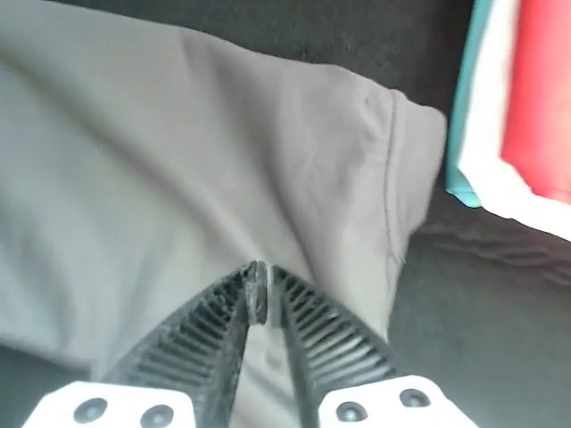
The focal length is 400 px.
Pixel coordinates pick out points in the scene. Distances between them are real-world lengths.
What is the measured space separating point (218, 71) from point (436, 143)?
104 mm

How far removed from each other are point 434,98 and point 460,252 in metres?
0.081

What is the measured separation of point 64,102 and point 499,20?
0.191 m

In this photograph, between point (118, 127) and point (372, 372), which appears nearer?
point (372, 372)

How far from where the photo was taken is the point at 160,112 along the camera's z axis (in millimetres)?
165

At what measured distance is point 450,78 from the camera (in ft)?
0.691

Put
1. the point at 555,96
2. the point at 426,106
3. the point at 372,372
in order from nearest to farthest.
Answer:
the point at 372,372 < the point at 555,96 < the point at 426,106

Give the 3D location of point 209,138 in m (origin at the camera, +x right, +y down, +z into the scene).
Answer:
(-0.030, -0.029, 0.168)

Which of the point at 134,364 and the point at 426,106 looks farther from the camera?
the point at 426,106

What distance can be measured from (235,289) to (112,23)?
15.8cm

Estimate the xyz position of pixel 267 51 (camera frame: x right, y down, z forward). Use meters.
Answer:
(-0.007, -0.078, 0.202)

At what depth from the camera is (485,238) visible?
0.700ft

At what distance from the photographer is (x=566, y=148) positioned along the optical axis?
145 millimetres

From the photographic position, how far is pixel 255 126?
0.548 feet

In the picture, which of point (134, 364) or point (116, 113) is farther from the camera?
point (116, 113)

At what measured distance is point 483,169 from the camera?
17.5cm

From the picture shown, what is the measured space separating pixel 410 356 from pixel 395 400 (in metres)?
0.157

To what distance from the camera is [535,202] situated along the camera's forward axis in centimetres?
16.5

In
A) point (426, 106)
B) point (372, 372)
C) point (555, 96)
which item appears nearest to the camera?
point (372, 372)

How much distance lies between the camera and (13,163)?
0.165 meters

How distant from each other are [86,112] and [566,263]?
0.810 ft

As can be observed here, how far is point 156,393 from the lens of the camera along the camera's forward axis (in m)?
0.067

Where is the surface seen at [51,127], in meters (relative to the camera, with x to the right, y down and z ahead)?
(-0.092, -0.032, 0.163)
